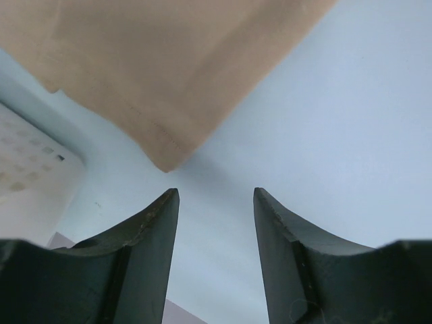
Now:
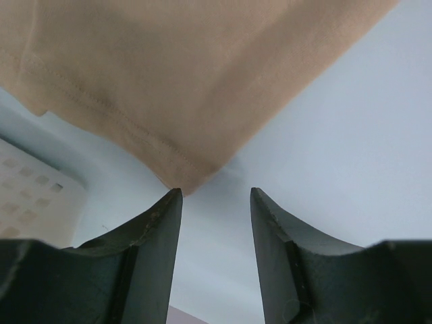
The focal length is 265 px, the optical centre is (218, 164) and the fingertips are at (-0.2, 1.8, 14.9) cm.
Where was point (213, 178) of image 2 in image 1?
[192, 155]
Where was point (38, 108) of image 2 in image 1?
[52, 86]
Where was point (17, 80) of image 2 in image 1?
[38, 62]
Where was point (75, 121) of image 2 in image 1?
[81, 99]
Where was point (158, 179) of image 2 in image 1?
[146, 156]
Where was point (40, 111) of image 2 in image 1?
[54, 89]
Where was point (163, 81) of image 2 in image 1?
[154, 69]
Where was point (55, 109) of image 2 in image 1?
[65, 88]
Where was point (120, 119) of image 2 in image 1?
[118, 100]
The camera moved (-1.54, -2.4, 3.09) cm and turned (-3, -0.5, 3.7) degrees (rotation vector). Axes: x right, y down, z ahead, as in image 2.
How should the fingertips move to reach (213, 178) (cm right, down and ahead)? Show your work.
Match in image 1: (192, 155)
Lens distortion: small
With the camera's turn undone = (192, 155) rotated by (3, 0.5, -3.7) degrees = (193, 143)
Parallax in y = 143 - 178 = -35 px
Pixels from centre = 143 - 164 = -21 px
Depth = (focal length * move down - pixels from centre * move ahead) / parallax = (265 * (-2.4) - (-21) * 3.09) / (-35) = (-636 - (-64.89)) / (-35) = -571.11 / (-35) = 16.3 cm
Right of the camera = (x - centre x) * depth / focal length = (213 - 218) * 16.3 / 265 = -0.3 cm
Down from the camera = (y - centre y) * depth / focal length = (178 - 164) * 16.3 / 265 = 0.9 cm
From the fingertips = (right, down, depth) - fingertips = (-0.3, 0.9, 16.3) - (-0.2, 1.8, 14.9) = (-0.1, -0.9, 1.4) cm
Between the fingers? no
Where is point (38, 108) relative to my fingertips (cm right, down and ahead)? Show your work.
Match in image 1: (52, 86)
Lens distortion: small
With the camera's turn undone = (52, 86) rotated by (3, 0.5, -3.7) degrees = (47, 82)
Parallax in y = 82 - 108 = -26 px
Pixels from centre = 82 - 164 = -82 px
Depth = (focal length * move down - pixels from centre * move ahead) / parallax = (265 * (-2.4) - (-82) * 3.09) / (-26) = (-636 - (-253.38)) / (-26) = -382.62 / (-26) = 14.7 cm
Right of the camera = (x - centre x) * depth / focal length = (38 - 218) * 14.7 / 265 = -10.0 cm
Down from the camera = (y - centre y) * depth / focal length = (108 - 164) * 14.7 / 265 = -3.1 cm
From the fingertips = (right, down, depth) - fingertips = (-10.0, -3.1, 14.7) - (-0.2, 1.8, 14.9) = (-9.8, -4.9, -0.2) cm
Between the fingers? no
